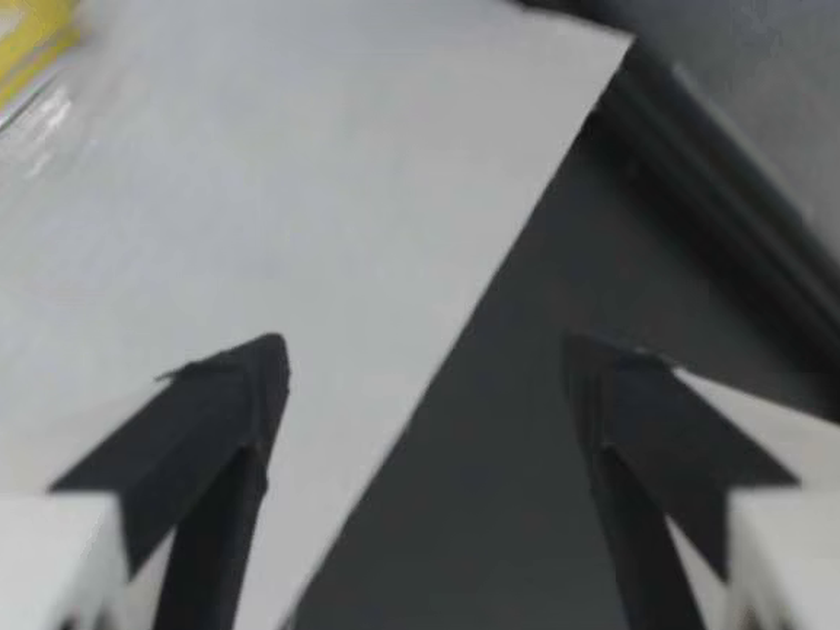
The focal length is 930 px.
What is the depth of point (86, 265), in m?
0.253
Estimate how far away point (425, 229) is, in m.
0.304
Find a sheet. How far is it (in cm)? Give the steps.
Position in the image: (321, 173)
Endpoints: (57, 110), (446, 353)
Apparent span = sqrt((446 - 57)**2 + (353 - 110)**2) = 459 px
Actual span ~ 13.5 cm
Distance from the camera = focal length * actual span / apparent span = 930 * 13.5 / 459 = 27.4 cm
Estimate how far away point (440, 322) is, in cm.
30.2
